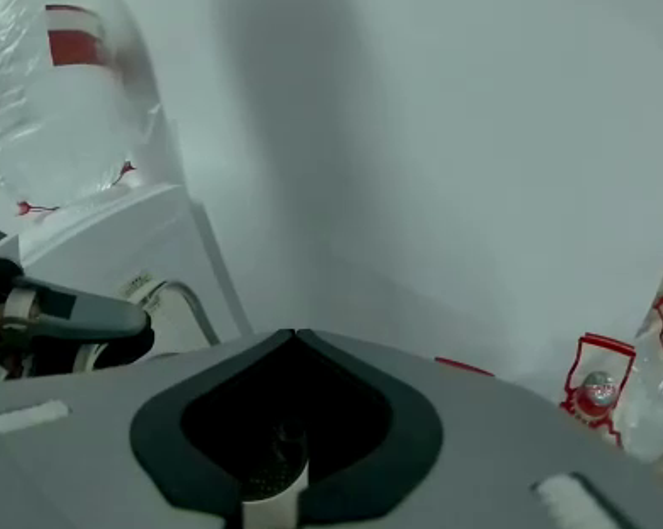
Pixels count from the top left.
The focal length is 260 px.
The spot at pixel (138,89) is at a depth of 12 inches.
Looking at the spot at pixel (495,343) and the spot at pixel (180,77), the one further back is the spot at pixel (495,343).
Between the spot at pixel (477,306) and the spot at pixel (133,224), the one closer to the camera is the spot at pixel (133,224).
In camera coordinates, the spot at pixel (126,104) has a depth of 11 inches.
Between the spot at pixel (495,343) and the spot at pixel (122,263), the distance is 27 inches.
The spot at pixel (122,263) sits 11 inches from the camera.
The 3D distance between the spot at pixel (133,224) and the spot at pixel (180,77) comes to 10 inches.
